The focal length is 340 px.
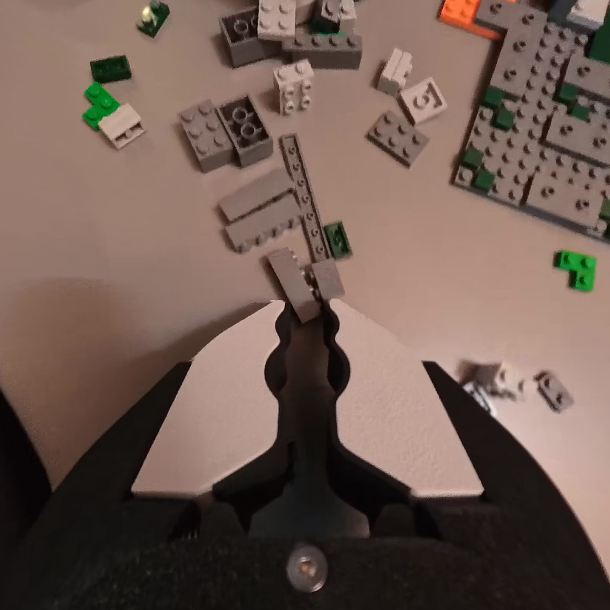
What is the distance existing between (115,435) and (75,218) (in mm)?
118

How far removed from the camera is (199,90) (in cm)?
16.7

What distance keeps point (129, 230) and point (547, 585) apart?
0.170 meters

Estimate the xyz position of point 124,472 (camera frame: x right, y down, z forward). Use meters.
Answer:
(-0.035, 0.033, 0.065)

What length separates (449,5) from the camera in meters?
0.175

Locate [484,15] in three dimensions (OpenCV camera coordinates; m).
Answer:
(0.085, -0.136, 0.172)

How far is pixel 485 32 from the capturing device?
17.6cm

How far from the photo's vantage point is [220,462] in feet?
0.218

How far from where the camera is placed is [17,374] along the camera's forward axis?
5.44 inches

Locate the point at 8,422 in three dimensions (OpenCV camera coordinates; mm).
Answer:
(-114, 46, 130)

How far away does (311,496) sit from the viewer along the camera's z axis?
133 mm

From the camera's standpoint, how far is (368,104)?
0.168 metres

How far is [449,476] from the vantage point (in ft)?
0.208

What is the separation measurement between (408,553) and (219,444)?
0.133 feet

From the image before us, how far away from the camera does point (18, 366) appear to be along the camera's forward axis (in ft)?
0.455

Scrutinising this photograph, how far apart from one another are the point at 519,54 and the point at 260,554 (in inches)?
8.74

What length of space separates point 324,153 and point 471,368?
0.116 meters
